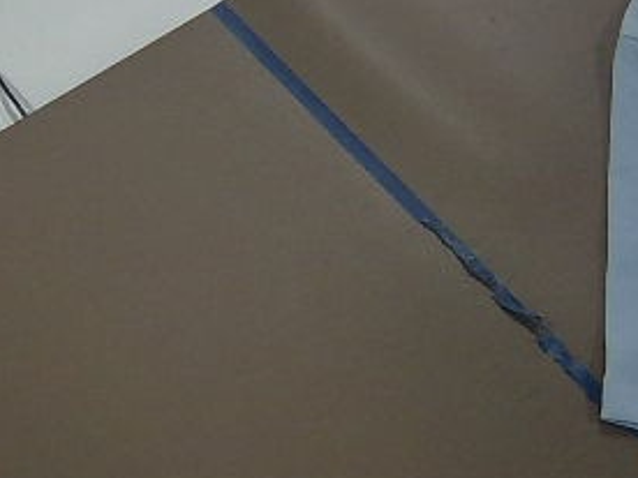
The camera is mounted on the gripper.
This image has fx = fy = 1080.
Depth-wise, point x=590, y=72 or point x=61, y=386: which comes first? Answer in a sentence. That would be point x=61, y=386.
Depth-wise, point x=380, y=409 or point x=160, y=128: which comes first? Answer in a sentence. That would be point x=380, y=409.
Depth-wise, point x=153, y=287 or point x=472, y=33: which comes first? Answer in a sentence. That would be point x=153, y=287.
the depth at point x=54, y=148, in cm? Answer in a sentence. It's 61.6 cm away.
